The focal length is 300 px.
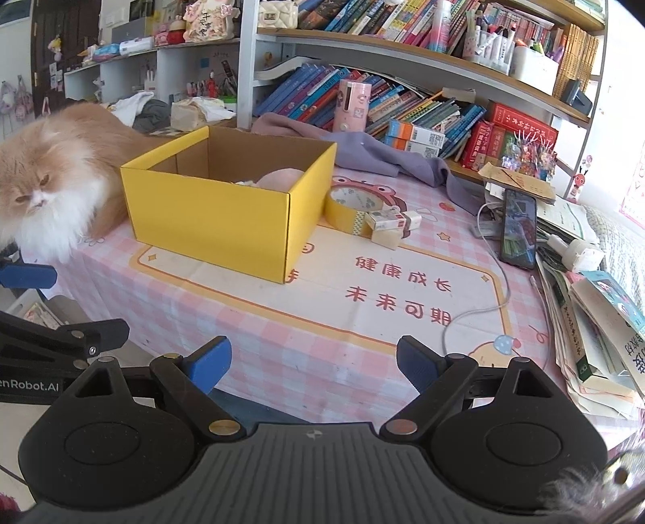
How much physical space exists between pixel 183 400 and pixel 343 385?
25.5 cm

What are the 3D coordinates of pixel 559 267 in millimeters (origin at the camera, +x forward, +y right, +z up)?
(397, 437, 1)

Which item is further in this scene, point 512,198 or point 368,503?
point 512,198

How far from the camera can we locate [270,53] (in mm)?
785

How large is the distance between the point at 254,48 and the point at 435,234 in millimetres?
675

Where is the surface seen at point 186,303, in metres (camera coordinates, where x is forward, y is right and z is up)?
(0.317, -0.140, -0.040)

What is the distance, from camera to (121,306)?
0.383 meters

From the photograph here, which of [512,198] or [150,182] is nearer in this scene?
[150,182]

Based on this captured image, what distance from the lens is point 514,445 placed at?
43mm

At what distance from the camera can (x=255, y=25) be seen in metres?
0.602

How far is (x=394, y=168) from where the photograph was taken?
26.16 inches

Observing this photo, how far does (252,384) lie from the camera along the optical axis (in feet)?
1.195

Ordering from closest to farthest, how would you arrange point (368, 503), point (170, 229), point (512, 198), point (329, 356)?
point (368, 503) → point (329, 356) → point (170, 229) → point (512, 198)

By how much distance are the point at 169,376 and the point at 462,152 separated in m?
0.878

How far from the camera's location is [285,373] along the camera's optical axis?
31.7 cm

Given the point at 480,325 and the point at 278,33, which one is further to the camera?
the point at 278,33

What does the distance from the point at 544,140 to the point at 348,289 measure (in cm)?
75.1

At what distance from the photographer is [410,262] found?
0.420m

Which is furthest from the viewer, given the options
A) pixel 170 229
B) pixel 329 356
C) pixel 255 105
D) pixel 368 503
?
pixel 255 105

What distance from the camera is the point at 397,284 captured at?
38.0 centimetres

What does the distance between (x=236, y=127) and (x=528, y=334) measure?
91.8cm

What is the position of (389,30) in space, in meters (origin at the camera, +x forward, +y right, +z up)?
(0.581, 0.202, 0.619)

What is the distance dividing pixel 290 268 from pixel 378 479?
0.329 metres
